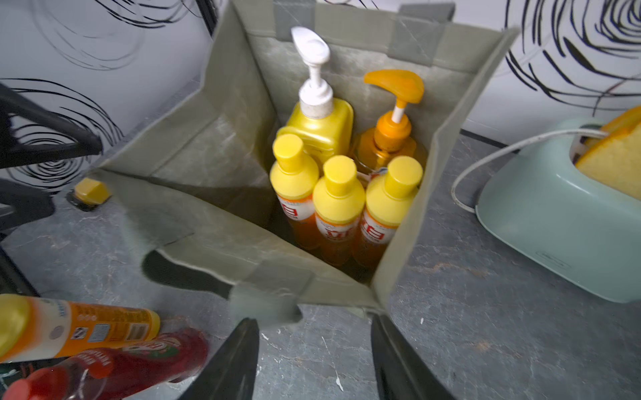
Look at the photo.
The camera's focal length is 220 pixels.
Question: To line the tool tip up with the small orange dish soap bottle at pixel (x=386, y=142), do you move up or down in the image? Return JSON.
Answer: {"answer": "up"}

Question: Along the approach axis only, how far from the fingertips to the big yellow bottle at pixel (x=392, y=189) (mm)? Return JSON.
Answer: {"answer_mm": 117}

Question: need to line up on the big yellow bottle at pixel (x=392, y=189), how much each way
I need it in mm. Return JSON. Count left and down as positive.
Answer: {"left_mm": -68, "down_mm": -7}

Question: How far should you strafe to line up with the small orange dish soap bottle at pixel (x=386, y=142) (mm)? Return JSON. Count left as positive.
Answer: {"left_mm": -74}

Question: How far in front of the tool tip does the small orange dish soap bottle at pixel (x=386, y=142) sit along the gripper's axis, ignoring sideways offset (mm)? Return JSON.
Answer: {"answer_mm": 174}

